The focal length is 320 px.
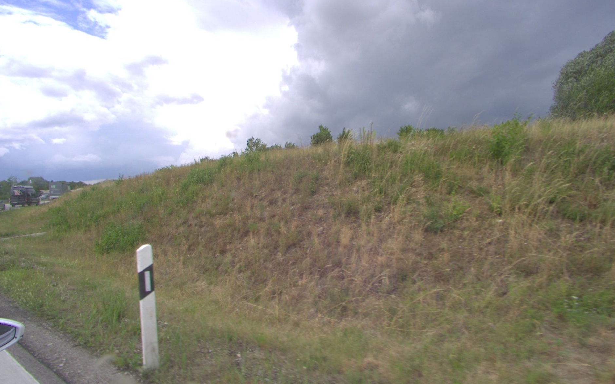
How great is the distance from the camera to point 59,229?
45.6 ft

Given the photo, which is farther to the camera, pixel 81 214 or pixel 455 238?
pixel 81 214

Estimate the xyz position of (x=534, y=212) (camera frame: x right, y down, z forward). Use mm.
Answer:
(3737, 320, 5281)

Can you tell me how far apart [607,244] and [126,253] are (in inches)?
423

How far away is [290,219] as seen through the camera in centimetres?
791

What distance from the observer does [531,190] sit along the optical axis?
543 cm

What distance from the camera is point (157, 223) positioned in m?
10.9

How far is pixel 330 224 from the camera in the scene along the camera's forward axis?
22.6 ft

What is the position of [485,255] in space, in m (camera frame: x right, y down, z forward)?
(2.83, 0.97, 5.09)

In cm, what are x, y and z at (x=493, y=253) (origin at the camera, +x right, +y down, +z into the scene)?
(292, 93, 504)

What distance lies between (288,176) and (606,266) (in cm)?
741

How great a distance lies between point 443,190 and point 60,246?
12.8m

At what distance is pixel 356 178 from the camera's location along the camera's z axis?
8.32 m

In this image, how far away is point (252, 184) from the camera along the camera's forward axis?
1049 cm

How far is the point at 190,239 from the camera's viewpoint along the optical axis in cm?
904

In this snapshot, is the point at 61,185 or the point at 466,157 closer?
the point at 466,157

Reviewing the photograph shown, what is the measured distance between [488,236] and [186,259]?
6.56 meters

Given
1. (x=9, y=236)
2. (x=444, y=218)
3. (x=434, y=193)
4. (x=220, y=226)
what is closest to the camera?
(x=444, y=218)

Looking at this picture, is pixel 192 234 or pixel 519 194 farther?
pixel 192 234

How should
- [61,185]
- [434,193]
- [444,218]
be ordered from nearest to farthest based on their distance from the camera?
[444,218] → [434,193] → [61,185]

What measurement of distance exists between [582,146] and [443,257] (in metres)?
3.74

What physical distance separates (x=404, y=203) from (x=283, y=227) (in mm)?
2814

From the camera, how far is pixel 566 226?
505cm
